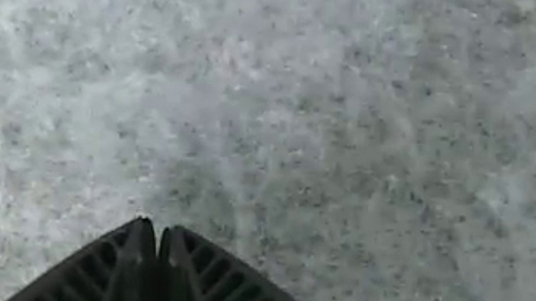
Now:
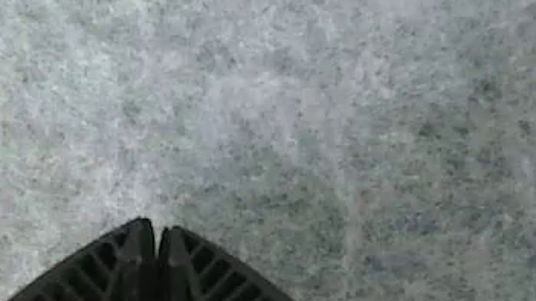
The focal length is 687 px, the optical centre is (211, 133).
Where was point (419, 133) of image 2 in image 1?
[297, 109]
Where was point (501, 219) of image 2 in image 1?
[388, 180]
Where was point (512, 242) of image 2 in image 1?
[402, 200]
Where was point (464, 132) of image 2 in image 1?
[341, 100]
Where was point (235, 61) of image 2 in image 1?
[109, 67]
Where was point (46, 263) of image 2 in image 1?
out of view
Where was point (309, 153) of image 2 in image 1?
[190, 146]
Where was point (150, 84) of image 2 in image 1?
[25, 102]
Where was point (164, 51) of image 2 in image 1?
[36, 67]
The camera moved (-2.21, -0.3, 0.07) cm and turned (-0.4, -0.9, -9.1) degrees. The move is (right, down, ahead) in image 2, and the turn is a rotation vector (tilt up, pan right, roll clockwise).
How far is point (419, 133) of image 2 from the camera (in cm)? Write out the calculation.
In image 1: (297, 109)
Lens distortion: small
Without the rotation = (297, 109) rotated by (0.4, 0.9, 9.1) degrees = (311, 119)
Shift in x = 311 − 419 = -108 px
Pixels from centre = 311 − 211 = 100 px
Depth = (focal length × move right − pixels from centre × move ahead) / shift = (687 × (-2.21) − 100 × 0.07) / (-108) = (-1518.27 − 7) / (-108) = -1525.27 / (-108) = 14.1 cm
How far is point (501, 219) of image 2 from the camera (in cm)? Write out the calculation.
In image 1: (388, 180)
Lens distortion: small
Without the rotation = (388, 180) rotated by (0.4, 0.9, 9.1) degrees = (390, 204)
Shift in x = 390 − 501 = -111 px
Pixels from centre = 390 − 211 = 179 px
Depth = (focal length × move right − pixels from centre × move ahead) / shift = (687 × (-2.21) − 179 × 0.07) / (-111) = (-1518.27 − 12.53) / (-111) = -1530.8 / (-111) = 13.8 cm
